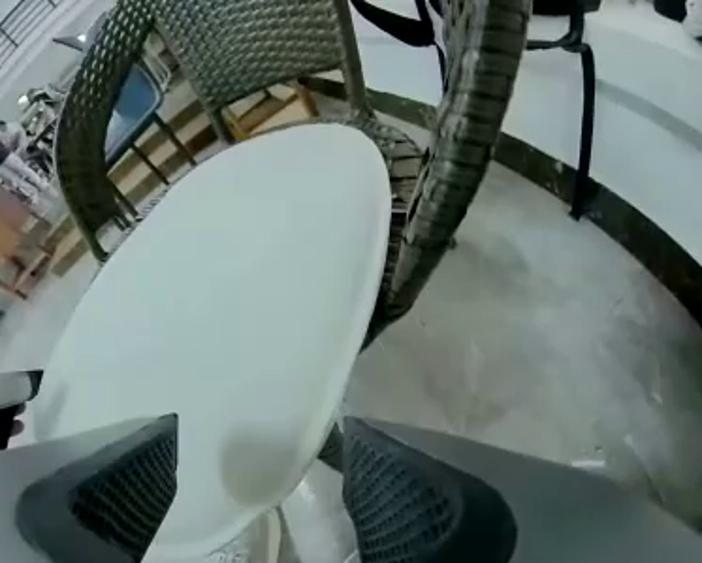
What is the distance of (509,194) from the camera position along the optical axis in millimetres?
695

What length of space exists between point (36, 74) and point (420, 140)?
7.242m

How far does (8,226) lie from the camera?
3.247ft

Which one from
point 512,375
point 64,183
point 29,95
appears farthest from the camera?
point 29,95

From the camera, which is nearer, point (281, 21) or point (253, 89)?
point (281, 21)

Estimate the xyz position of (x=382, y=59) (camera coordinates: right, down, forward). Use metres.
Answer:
(0.160, -0.770, 0.891)

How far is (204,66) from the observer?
319 millimetres

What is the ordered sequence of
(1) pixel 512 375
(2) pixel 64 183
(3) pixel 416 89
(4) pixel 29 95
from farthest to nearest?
(4) pixel 29 95 > (3) pixel 416 89 > (1) pixel 512 375 > (2) pixel 64 183

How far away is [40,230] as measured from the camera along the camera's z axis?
130.1 centimetres

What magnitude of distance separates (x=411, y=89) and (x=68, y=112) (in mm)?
865

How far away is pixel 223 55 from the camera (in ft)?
1.013

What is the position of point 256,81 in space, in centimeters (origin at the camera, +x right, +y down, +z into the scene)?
(-11.3, -28.2, 33.5)

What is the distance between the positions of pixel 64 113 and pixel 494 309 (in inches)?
32.79

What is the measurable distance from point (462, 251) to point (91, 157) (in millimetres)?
735

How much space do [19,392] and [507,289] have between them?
0.753 meters

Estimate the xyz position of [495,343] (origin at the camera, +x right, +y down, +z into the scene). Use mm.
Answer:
(286, 116, 556)

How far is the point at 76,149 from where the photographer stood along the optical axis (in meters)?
0.263

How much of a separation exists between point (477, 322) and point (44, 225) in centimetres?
275.7

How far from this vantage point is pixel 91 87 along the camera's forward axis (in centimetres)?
25.7

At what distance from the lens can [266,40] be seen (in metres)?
0.292

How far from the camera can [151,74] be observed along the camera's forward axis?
2.177 ft

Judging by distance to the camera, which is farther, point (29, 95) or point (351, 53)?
point (29, 95)

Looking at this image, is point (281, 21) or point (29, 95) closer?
point (281, 21)
